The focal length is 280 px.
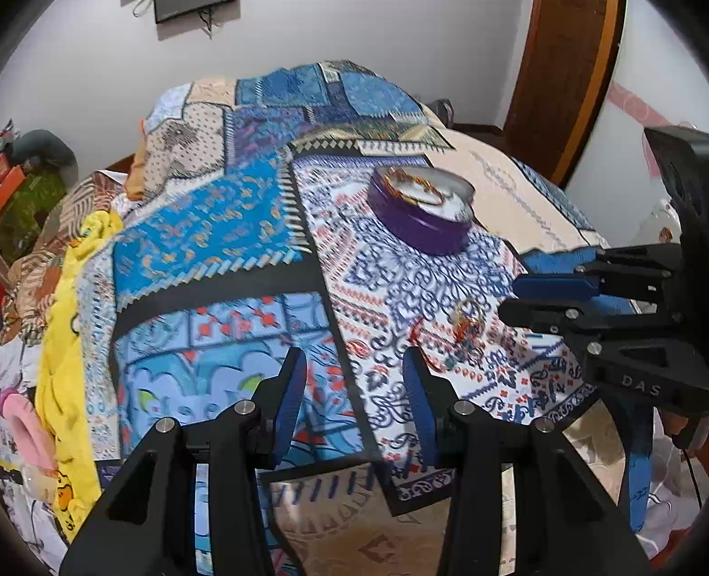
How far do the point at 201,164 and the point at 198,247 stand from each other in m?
0.34

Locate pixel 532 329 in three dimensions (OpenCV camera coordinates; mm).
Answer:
(97, 23, 128)

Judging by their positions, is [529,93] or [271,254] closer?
[271,254]

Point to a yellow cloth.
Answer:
(70, 338)

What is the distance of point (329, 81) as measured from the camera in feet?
2.07

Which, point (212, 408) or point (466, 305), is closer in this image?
point (212, 408)

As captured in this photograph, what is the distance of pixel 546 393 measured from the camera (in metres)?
0.13

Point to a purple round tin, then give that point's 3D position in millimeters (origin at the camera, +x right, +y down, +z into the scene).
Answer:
[422,219], at (51, -51, 199)

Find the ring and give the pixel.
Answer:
(460, 316)

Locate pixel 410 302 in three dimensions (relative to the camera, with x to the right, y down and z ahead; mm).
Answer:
(38, 10, 186)

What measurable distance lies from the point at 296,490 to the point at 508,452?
0.12 m

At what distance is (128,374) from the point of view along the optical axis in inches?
5.58

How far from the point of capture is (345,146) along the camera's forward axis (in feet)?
1.01

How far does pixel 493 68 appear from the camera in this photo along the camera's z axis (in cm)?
136.5

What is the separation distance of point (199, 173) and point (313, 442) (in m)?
0.51

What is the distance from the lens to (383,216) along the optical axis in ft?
0.75

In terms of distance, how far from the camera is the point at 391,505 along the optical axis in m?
0.11

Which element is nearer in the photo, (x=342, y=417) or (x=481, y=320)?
(x=342, y=417)

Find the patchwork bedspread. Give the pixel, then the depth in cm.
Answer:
(210,229), 23.7 cm

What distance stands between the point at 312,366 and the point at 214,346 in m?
0.06

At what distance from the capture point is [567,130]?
45.52 inches
